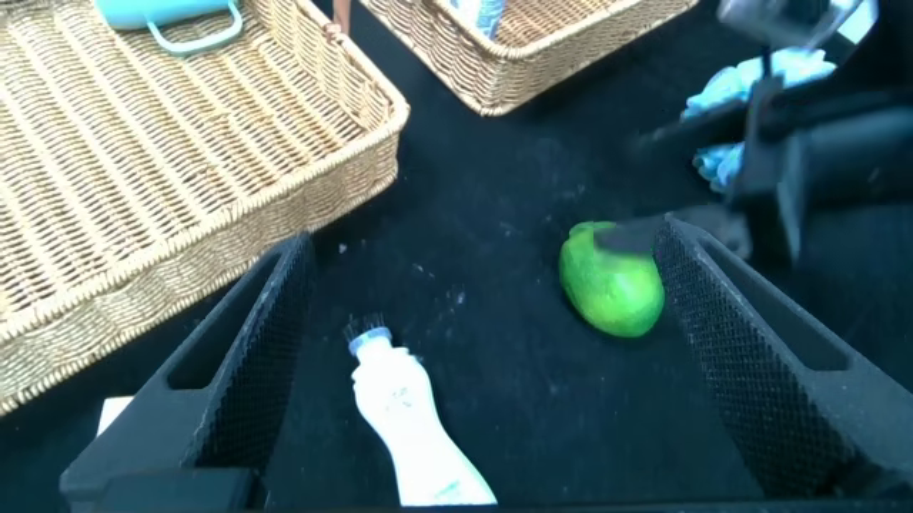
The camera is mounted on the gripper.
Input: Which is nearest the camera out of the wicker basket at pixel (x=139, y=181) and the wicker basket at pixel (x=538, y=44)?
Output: The wicker basket at pixel (x=139, y=181).
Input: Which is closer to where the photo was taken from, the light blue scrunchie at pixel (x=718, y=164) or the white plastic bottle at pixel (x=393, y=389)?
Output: The white plastic bottle.
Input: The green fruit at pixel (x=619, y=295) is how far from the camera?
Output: Roughly 29.2 centimeters.
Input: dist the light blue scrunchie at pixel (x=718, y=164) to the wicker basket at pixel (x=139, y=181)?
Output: Roughly 44.8 centimeters.
